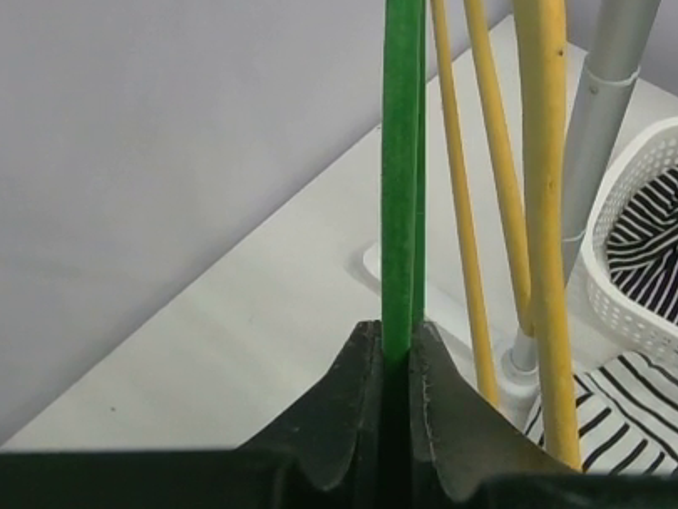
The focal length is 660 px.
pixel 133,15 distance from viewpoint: 0.452 m
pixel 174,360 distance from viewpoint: 0.609 m
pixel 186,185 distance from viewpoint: 0.584 m
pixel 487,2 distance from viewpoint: 0.796 m
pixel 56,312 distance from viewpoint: 0.555 m
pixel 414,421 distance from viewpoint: 0.090 m
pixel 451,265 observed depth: 0.635 m
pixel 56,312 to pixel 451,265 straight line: 0.353 m
